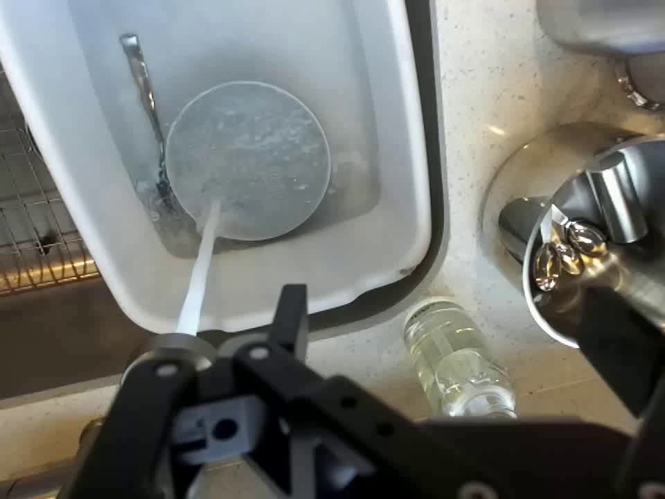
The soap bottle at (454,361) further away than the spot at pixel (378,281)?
no

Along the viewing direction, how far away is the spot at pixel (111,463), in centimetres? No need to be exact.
8

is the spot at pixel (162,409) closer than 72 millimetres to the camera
no

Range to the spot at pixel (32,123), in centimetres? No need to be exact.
42

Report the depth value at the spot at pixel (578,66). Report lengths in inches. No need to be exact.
17

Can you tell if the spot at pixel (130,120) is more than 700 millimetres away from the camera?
no

